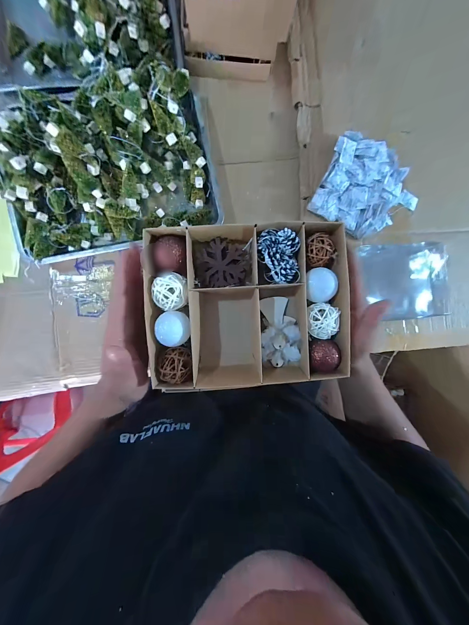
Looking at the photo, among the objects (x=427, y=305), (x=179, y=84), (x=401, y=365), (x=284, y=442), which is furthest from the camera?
(x=401, y=365)

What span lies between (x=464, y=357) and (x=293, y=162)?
1.067 m

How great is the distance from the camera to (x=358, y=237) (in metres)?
0.530

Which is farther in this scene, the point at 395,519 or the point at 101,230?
the point at 101,230

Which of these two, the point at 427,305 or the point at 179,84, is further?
the point at 427,305

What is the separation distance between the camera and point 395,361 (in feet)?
4.210

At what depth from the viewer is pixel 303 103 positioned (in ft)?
1.771

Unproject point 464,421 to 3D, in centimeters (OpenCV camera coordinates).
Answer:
(99.0, 46.8, 95.8)

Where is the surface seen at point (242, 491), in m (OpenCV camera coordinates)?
(0.007, 0.146, 0.181)

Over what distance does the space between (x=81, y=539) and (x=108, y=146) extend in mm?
587

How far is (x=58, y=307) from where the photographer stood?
1.716ft

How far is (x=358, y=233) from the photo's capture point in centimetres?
53.0

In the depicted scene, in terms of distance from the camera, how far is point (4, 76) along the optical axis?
1.653ft

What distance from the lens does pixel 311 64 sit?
52.9 centimetres

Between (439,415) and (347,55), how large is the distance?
1.415 metres

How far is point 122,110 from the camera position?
1.432 ft

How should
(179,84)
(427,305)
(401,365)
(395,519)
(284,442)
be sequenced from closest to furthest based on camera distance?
1. (395,519)
2. (284,442)
3. (179,84)
4. (427,305)
5. (401,365)

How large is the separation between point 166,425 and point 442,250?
0.689 metres

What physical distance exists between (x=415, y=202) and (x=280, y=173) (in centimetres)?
34.3

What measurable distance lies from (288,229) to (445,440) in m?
1.366

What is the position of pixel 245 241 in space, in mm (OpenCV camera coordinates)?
(12, -82, 255)

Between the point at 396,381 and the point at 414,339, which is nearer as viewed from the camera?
the point at 414,339

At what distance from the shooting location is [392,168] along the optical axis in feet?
1.678
